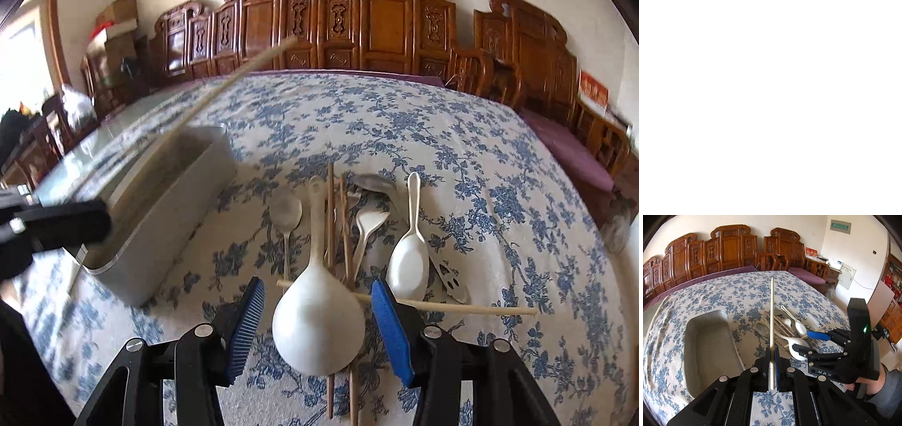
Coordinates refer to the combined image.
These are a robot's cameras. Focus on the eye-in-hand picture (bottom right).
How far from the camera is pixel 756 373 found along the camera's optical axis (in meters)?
0.072

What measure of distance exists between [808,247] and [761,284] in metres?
1.513

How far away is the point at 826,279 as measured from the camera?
4.196 ft

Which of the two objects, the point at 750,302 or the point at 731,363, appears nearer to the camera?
the point at 731,363

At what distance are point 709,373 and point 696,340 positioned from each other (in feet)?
0.362

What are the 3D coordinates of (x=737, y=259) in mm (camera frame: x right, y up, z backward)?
(-444, 832, -995)

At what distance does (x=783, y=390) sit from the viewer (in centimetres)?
6.3

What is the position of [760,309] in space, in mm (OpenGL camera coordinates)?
(-42, 55, -345)

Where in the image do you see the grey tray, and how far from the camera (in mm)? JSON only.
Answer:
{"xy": [707, 344], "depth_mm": 221}

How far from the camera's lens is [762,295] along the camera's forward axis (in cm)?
41.4

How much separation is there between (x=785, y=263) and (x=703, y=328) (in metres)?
0.943

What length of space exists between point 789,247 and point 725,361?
1.633m

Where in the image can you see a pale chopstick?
[772, 318]

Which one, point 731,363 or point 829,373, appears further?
point 731,363

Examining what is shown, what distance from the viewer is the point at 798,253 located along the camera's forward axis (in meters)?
1.265

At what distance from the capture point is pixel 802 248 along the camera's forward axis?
1240 mm

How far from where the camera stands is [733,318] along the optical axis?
0.300 meters

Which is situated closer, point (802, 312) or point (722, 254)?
point (802, 312)

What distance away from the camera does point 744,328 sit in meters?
0.280
